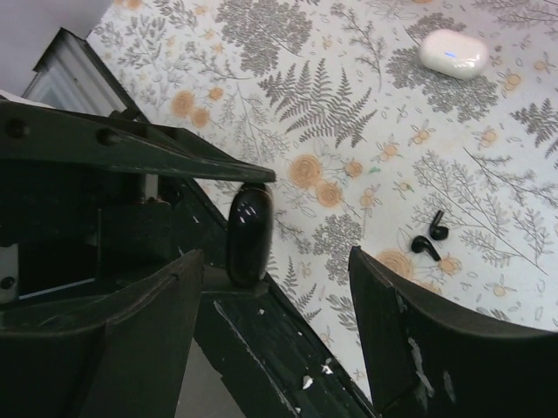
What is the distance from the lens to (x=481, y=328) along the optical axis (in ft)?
0.211

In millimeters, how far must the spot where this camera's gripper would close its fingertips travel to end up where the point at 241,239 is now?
24

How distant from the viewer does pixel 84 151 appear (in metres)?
0.148

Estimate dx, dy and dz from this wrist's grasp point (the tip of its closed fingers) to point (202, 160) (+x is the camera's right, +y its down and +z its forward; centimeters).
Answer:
(-3.5, -4.4, 1.6)

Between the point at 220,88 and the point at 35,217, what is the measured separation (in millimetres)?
355

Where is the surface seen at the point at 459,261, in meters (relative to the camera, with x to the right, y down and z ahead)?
(0.176, 0.048, 0.332)

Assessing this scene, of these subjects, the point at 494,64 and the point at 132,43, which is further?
the point at 132,43

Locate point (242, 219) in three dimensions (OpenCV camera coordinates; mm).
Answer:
(-17, 3, 163)

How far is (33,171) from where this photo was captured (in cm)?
15.2

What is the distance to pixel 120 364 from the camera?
0.233 feet

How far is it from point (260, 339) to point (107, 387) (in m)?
0.355

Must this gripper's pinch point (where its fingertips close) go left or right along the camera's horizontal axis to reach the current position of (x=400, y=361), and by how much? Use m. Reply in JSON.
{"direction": "right", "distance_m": 0.032}

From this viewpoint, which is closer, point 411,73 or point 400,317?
point 400,317

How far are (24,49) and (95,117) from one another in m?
0.598

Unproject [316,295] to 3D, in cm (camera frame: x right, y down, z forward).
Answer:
(4.1, 9.2, 38.1)

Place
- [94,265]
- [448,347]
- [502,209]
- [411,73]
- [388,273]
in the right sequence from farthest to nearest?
1. [411,73]
2. [502,209]
3. [94,265]
4. [388,273]
5. [448,347]

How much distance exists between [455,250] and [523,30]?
0.746ft

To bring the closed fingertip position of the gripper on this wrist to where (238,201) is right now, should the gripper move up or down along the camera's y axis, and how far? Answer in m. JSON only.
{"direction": "up", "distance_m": 0.025}

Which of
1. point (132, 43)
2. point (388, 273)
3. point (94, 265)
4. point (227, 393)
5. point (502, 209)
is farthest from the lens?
point (132, 43)

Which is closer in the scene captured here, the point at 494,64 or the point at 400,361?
the point at 400,361

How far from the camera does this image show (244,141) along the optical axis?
0.441 metres

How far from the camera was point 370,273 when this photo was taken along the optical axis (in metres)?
0.112

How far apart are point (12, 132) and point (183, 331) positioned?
0.103 m

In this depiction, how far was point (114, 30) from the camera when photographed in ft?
1.846

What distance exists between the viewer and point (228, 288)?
17.8cm

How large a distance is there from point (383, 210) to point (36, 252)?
0.999 feet

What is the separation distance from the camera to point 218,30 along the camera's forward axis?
1.571 feet
